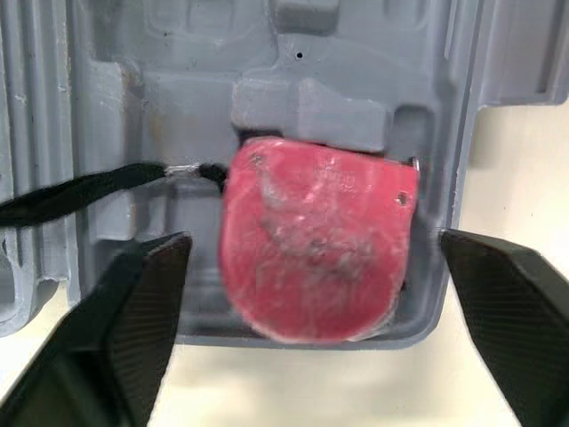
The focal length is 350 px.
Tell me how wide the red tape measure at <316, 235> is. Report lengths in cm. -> Maybe 5.3 cm.
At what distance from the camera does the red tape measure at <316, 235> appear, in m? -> Somewhere near 0.096 m.
